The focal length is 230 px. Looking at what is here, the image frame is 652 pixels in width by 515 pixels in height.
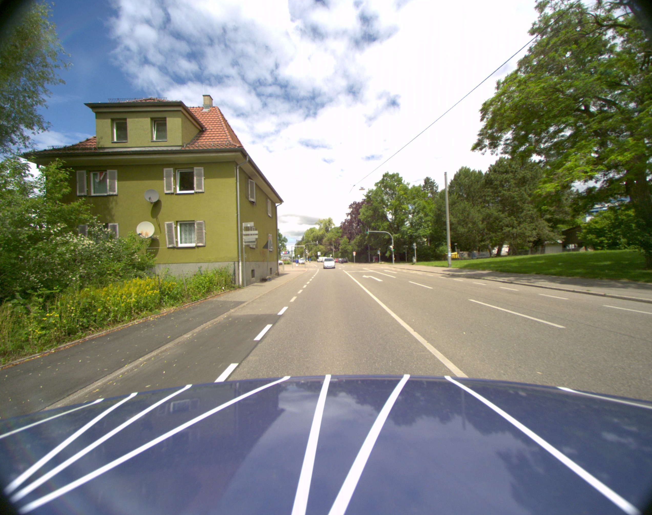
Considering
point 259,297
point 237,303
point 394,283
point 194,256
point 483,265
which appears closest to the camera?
point 237,303

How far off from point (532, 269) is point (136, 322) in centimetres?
2156

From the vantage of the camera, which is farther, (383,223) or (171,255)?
(383,223)

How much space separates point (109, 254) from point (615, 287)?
19260 mm

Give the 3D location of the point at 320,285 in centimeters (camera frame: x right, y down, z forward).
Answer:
(-33, 167, 1374)

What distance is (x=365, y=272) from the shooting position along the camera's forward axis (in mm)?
23013

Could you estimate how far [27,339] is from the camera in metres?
4.23

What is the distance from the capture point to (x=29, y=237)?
5044mm

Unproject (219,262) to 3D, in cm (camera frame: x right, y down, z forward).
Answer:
(-537, 27, 1184)

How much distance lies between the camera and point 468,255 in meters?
52.8

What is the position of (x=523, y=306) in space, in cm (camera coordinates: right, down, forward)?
(599, 149, 698)

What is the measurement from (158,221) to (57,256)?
7801 mm

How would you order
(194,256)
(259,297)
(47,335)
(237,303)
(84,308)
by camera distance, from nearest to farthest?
(47,335)
(84,308)
(237,303)
(259,297)
(194,256)

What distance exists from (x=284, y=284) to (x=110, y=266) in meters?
8.55

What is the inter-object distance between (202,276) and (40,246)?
14.9 feet

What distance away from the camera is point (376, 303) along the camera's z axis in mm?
8063

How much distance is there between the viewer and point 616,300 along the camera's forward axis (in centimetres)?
739

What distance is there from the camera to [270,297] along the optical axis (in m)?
10.3

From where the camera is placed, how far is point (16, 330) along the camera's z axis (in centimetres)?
404

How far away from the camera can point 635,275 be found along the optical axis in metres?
10.4

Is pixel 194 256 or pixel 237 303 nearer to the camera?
pixel 237 303

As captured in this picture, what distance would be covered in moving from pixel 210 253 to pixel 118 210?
5.18 m

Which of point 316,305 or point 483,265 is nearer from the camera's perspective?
point 316,305
